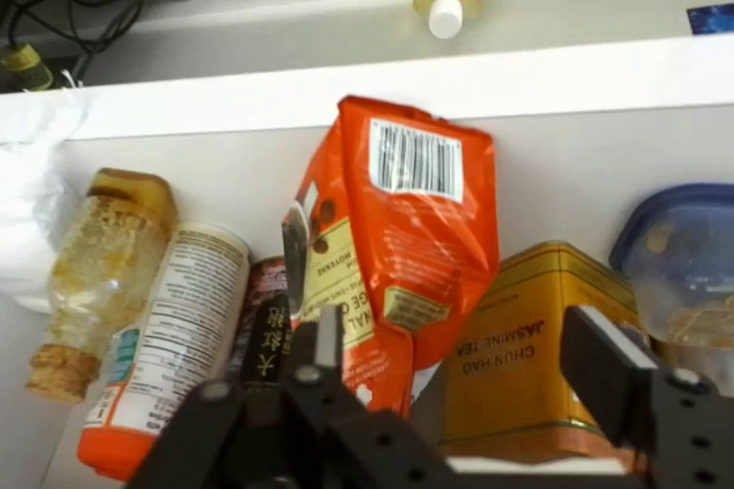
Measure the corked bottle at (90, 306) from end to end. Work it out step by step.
True size ≈ 12.1 cm
Opposite edges: (55, 399), (142, 173)
Size in the image = √((142 − 55)² + (399 − 173)²) = 242 px
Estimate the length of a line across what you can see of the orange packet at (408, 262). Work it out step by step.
True size ≈ 9.1 cm
Opposite edges: (290, 208), (480, 296)
Size in the image = √((480 − 290)² + (296 − 208)²) = 209 px
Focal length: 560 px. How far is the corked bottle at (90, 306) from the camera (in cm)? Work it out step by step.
Depth = focal length × true size ÷ size in the image = 560 × 12.1 ÷ 242 = 28.0 cm
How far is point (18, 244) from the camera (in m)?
0.308
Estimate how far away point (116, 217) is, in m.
0.288
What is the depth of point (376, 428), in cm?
9.8
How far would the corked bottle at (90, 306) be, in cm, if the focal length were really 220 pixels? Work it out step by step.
Depth = focal length × true size ÷ size in the image = 220 × 12.1 ÷ 242 = 11.0 cm
